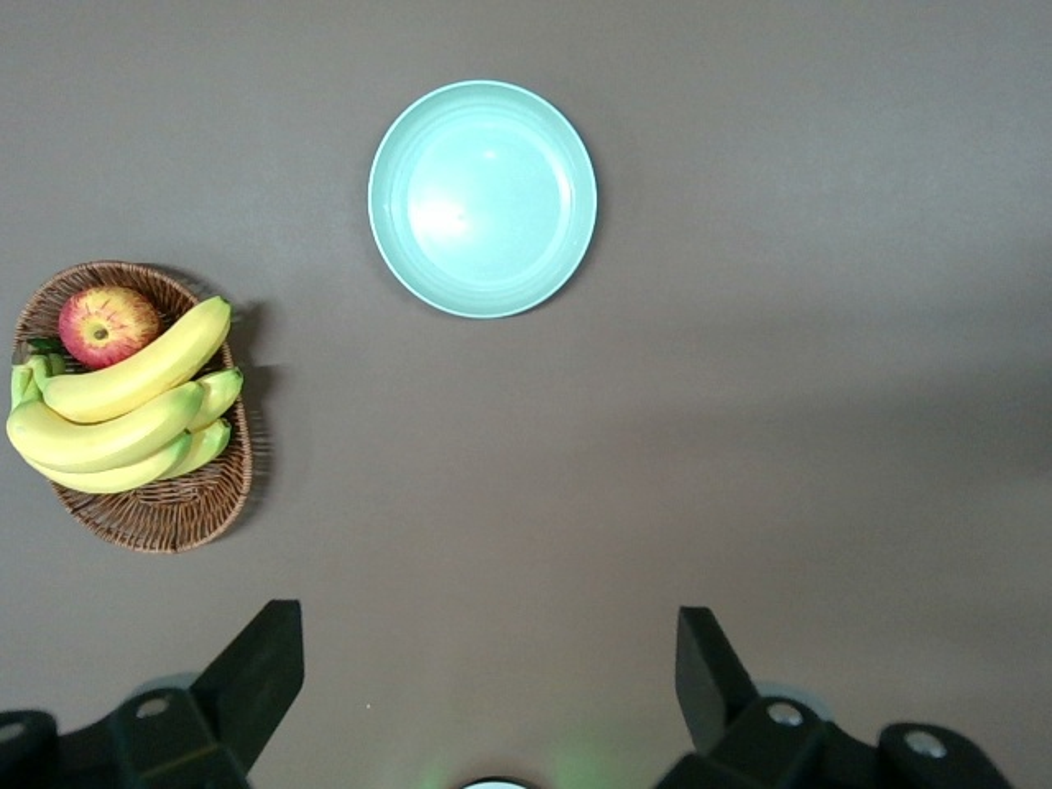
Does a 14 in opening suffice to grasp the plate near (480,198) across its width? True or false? True
